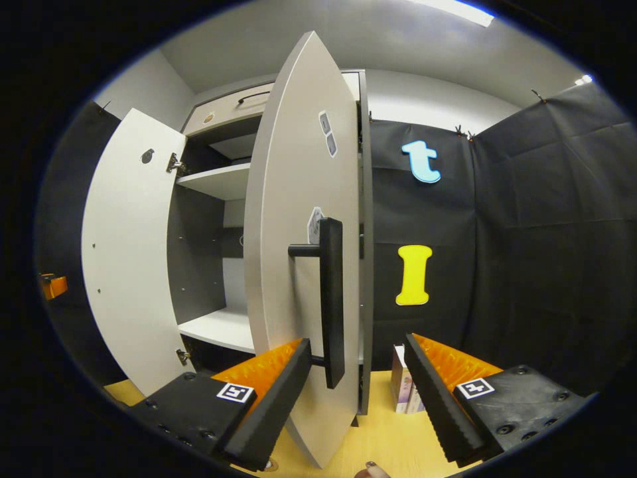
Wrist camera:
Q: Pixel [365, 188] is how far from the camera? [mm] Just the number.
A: 345
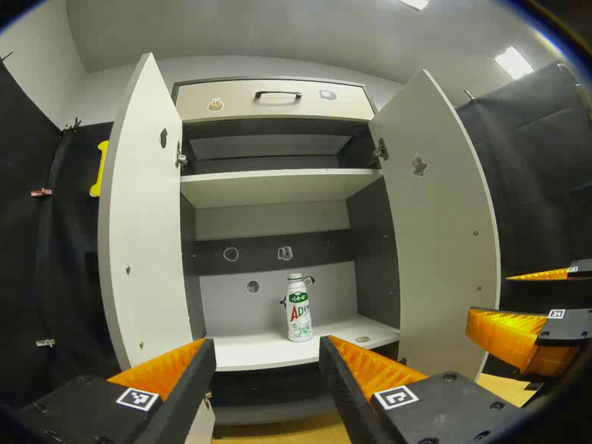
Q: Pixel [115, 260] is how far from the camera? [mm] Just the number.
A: 208
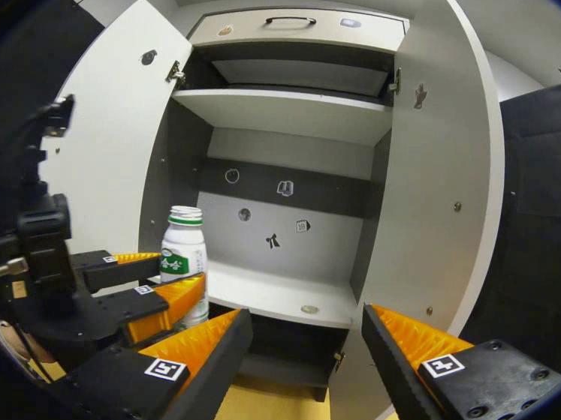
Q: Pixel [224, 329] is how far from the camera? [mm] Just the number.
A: 119
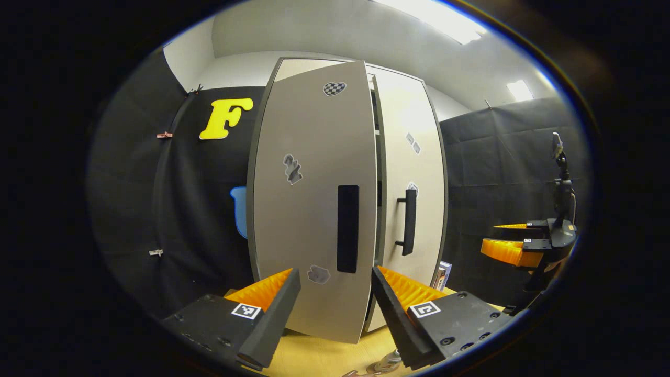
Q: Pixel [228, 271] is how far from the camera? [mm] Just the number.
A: 825
